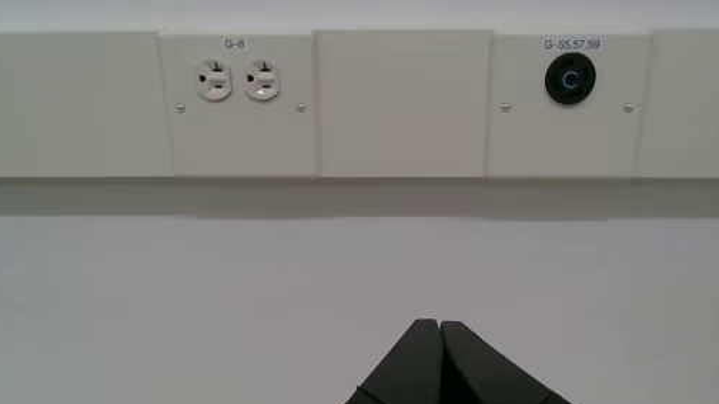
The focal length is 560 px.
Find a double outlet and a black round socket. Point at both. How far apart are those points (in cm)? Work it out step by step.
Double outlet: at (213, 74), depth: about 38.4 cm
Black round socket: at (571, 72), depth: about 38.2 cm
Offset in the image plane: about 24.8 cm
Depth offset = 38.4 - 38.2 = 0.2 cm
Distance = sqrt(offset in the image plane^2 + depth offset^2) = sqrt(24.8^2 + 0.2^2) = 24.8 cm
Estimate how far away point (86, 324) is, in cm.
49.2
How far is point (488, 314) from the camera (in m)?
0.48
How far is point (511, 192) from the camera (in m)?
0.45
